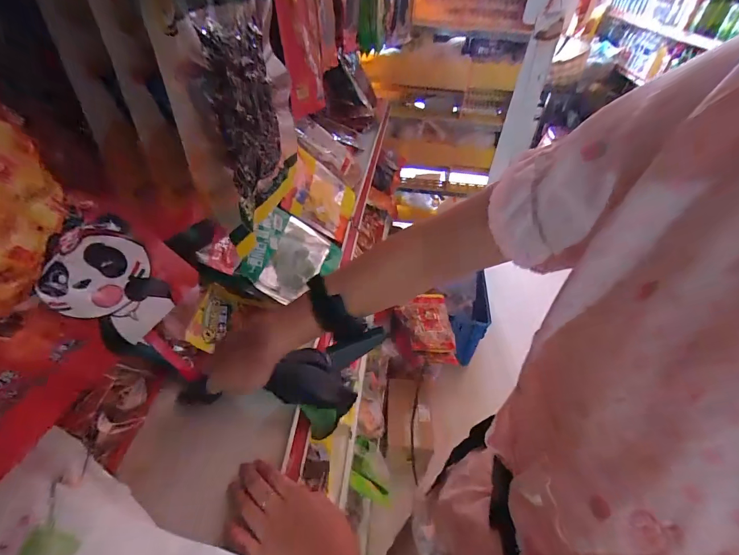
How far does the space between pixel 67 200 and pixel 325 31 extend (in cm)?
69.4

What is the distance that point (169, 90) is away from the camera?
217 millimetres

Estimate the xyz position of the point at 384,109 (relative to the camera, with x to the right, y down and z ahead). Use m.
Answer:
(0.051, -0.591, 1.281)

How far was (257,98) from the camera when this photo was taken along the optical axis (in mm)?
276

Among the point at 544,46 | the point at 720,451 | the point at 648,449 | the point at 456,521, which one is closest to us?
the point at 720,451

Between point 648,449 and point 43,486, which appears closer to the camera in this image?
point 648,449

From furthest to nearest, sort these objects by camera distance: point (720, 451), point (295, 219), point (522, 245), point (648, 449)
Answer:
point (295, 219) → point (522, 245) → point (648, 449) → point (720, 451)

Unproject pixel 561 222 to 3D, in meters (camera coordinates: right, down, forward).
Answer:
(0.130, -0.037, 0.247)

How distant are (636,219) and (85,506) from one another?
1.514 ft

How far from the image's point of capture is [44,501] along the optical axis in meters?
0.29

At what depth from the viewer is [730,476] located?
0.15 meters

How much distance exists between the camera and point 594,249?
224mm

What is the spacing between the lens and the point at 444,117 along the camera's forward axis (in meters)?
1.65

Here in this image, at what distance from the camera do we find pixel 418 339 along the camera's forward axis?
4.056 ft

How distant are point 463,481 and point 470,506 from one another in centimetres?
3.9

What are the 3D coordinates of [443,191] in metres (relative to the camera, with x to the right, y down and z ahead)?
(0.350, -0.407, 1.724)

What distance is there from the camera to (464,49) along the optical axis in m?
1.35

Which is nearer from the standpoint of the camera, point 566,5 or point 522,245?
point 522,245

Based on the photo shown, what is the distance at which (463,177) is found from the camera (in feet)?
5.87

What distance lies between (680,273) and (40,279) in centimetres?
32.2

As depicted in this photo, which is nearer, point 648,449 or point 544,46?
point 648,449

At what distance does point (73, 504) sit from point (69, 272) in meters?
0.24

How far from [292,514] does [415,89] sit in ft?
5.06
